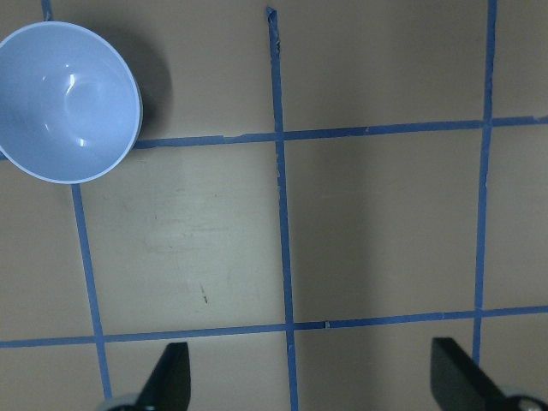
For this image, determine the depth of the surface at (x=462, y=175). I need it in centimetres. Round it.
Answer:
47 centimetres
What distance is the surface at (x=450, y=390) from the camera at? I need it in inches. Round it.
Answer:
5 inches
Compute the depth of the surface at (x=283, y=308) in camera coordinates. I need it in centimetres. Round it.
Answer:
50 centimetres
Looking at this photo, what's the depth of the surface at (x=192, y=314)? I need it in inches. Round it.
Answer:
20 inches
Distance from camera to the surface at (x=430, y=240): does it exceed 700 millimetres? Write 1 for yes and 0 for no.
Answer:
0
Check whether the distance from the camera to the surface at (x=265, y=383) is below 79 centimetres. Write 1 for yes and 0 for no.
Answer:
1
